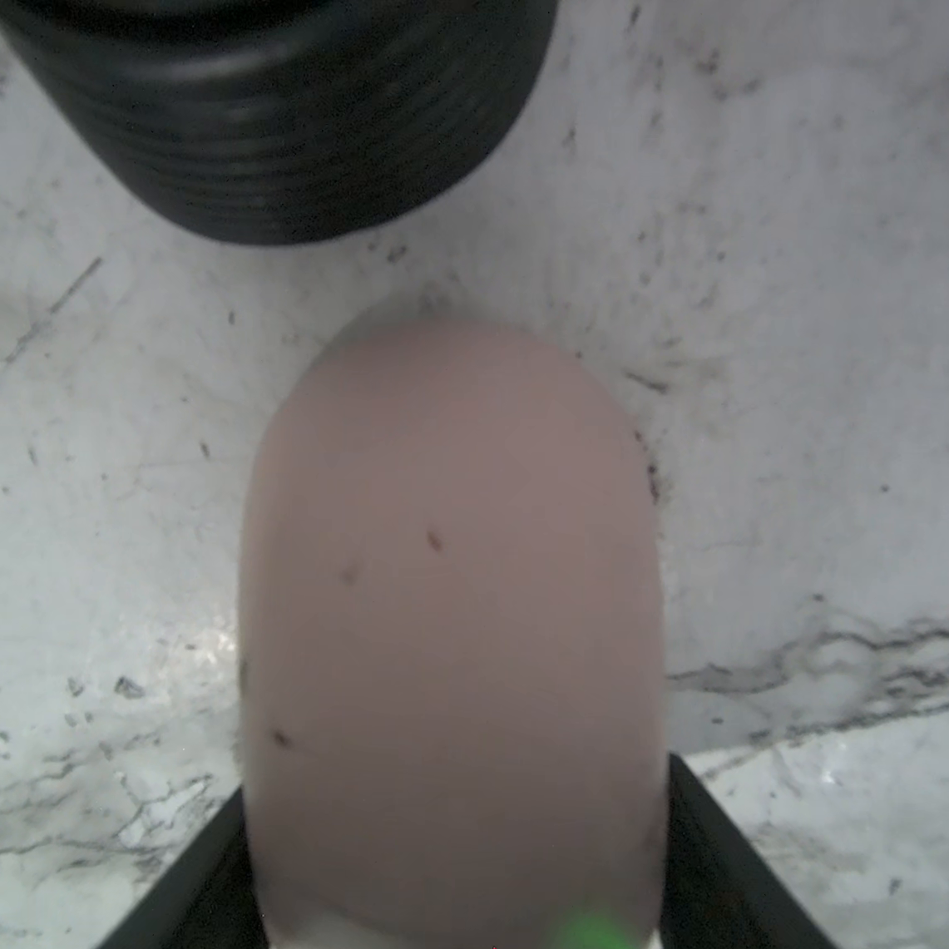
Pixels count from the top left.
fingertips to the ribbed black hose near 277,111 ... Left 0.017 m, up 0.094 m, back 0.002 m.
